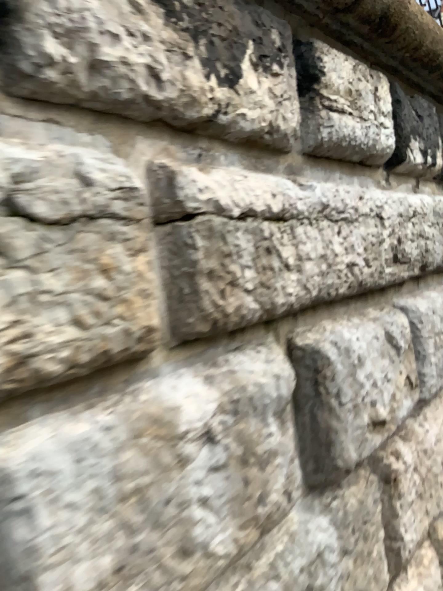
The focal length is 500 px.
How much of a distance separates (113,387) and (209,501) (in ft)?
0.93

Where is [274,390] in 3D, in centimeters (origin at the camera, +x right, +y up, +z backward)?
(12, -23, -113)

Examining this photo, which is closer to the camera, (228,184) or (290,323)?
(228,184)

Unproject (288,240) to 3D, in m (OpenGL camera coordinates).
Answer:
(0.16, 0.12, -1.20)

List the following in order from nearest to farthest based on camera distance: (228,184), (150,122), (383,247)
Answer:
(150,122) → (228,184) → (383,247)

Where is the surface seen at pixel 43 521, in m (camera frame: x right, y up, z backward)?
(-0.24, -0.31, -0.67)

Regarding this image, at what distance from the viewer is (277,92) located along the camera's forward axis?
1.23 m

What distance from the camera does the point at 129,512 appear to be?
77cm

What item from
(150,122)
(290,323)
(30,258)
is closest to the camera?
(30,258)

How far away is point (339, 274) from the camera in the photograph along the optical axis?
141 centimetres

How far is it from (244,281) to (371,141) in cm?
88

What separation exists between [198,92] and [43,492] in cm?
77

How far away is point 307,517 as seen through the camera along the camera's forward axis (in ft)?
3.98

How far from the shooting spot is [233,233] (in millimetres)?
1038

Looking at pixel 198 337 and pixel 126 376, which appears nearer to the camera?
pixel 126 376

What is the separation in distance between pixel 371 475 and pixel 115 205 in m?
1.19

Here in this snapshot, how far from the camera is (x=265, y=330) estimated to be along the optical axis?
124 cm

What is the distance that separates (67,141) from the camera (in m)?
0.82

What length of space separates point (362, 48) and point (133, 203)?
1299 millimetres

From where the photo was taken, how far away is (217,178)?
104cm

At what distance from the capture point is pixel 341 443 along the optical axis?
4.30ft

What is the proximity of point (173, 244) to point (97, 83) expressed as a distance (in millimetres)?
307
